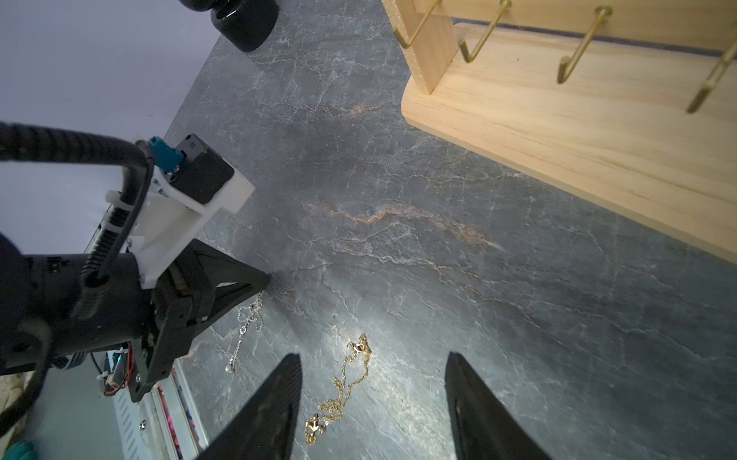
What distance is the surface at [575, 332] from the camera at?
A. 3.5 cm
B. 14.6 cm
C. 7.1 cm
B
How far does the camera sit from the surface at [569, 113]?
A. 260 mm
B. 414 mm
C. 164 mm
C
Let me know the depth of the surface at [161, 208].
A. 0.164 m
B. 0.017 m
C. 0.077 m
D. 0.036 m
A
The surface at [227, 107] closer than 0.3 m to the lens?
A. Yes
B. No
B
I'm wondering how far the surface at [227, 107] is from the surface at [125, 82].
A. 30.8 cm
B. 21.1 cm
B
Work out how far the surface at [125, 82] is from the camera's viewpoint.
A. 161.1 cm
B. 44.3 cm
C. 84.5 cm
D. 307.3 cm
B
